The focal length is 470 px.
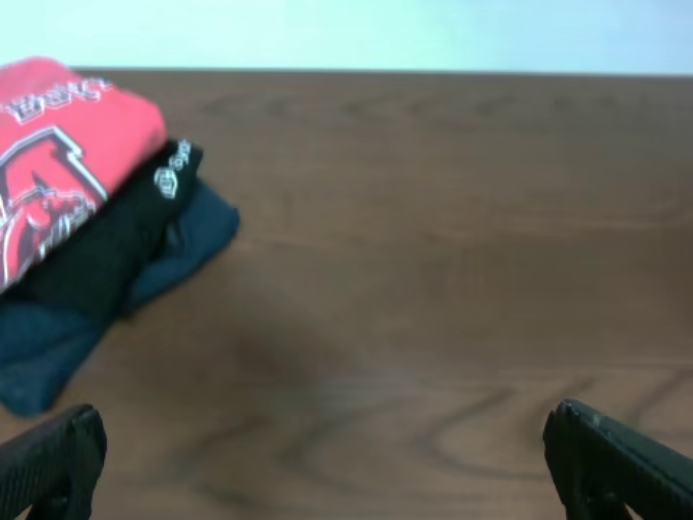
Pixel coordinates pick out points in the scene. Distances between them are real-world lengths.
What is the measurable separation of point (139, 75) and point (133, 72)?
1.2 cm

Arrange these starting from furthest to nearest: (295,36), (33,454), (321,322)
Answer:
(295,36), (321,322), (33,454)

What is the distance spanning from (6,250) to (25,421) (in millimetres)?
150

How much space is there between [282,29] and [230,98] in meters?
0.125

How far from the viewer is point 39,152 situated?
12.42 inches

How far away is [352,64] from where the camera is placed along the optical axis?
72.4 cm

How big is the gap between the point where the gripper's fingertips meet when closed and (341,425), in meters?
0.315

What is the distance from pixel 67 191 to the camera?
31.8 centimetres

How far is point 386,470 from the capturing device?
375 millimetres

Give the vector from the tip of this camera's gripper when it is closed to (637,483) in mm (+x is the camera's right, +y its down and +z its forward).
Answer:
(48, -1, -24)

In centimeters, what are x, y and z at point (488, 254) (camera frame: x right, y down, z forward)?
(15.8, -0.6, 53.0)

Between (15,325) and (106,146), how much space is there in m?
0.148

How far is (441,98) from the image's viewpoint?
0.710m

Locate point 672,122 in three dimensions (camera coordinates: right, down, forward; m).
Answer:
(0.506, -0.215, 0.744)

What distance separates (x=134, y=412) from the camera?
37.7cm

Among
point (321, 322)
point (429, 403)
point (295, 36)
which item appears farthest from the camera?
point (295, 36)

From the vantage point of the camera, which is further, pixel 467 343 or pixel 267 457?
pixel 467 343

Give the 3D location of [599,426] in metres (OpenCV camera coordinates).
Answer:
(0.043, 0.028, 0.081)

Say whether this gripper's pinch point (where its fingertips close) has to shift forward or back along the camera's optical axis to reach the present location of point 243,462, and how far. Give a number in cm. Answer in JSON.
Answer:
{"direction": "forward", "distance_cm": 26.9}

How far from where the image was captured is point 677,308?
51.6 cm

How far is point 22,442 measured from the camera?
7.1 cm

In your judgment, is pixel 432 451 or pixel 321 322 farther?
pixel 321 322

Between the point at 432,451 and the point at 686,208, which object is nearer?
the point at 432,451

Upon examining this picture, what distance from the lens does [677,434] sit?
16.79 inches

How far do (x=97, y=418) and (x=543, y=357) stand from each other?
443 mm

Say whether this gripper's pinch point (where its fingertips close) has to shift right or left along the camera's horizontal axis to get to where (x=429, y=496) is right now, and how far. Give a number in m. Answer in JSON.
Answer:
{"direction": "right", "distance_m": 0.070}

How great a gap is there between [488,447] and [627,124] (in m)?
0.578
